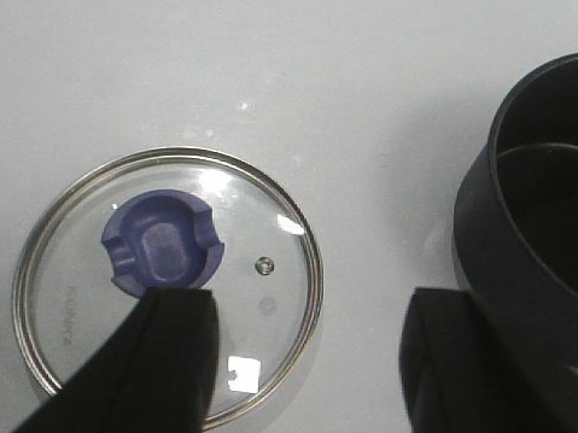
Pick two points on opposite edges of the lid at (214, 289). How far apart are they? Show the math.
Actual span ≈ 17.5 cm
Edges: (24, 249), (318, 312)
Span in the image = √((318 - 24)² + (312 - 249)²) = 301 px
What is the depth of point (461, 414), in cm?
8.3
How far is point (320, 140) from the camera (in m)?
0.403
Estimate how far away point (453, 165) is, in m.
0.401
